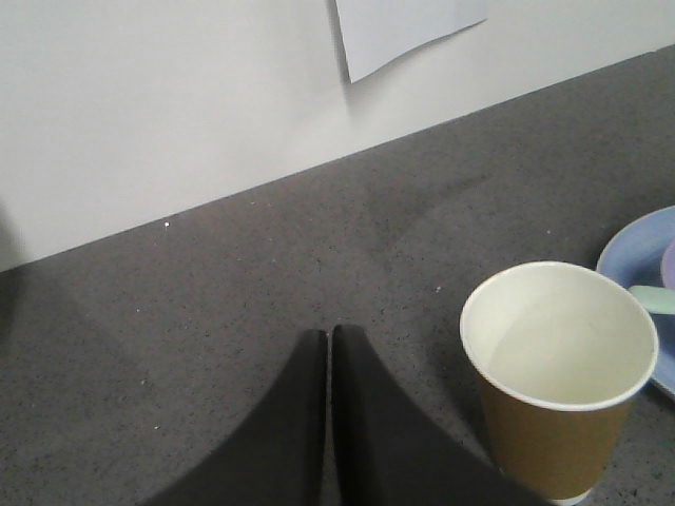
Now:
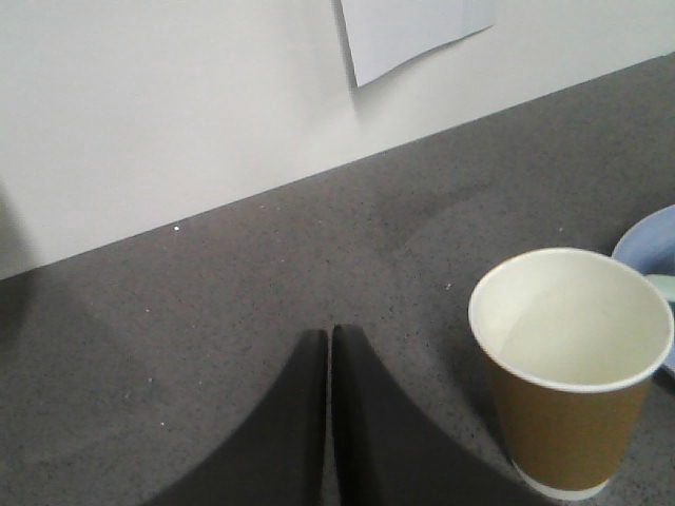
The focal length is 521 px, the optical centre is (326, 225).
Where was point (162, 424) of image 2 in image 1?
[156, 428]
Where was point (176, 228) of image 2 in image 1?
[166, 224]
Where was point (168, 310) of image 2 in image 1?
[159, 310]
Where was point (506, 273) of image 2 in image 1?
[497, 288]
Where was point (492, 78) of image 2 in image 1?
[482, 74]
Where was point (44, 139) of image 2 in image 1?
[31, 136]
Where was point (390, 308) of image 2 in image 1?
[381, 310]
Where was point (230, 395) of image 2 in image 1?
[223, 399]
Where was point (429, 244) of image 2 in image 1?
[420, 244]
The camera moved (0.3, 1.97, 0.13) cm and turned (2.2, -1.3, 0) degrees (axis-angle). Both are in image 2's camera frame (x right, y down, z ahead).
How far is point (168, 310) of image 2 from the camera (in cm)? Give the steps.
Same point in image 1: (159, 310)
Lens distortion: small
Corrected for the turn = (159, 310) rotated by (-2.2, 1.3, 0) degrees = (171, 330)
Shift in y = 330 - 310 = 20 px
Pixels from centre = 330 - 225 = 105 px
Depth = (focal length × move down - pixels from centre × move ahead) / shift = (521 × 1.97 - 105 × 0.13) / 20 = (1026.37 - 13.65) / 20 = 1012.72 / 20 = 50.6 cm
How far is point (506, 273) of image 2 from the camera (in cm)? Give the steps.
Same point in image 1: (497, 288)
Lens distortion: small
Corrected for the turn = (497, 288) rotated by (-2.2, 1.3, 0) degrees = (511, 309)
Shift in y = 309 - 273 = 36 px
Pixels from centre = 309 - 225 = 84 px
Depth = (focal length × move down - pixels from centre × move ahead) / shift = (521 × 1.97 - 84 × 0.13) / 36 = (1026.37 - 10.92) / 36 = 1015.45 / 36 = 28.2 cm
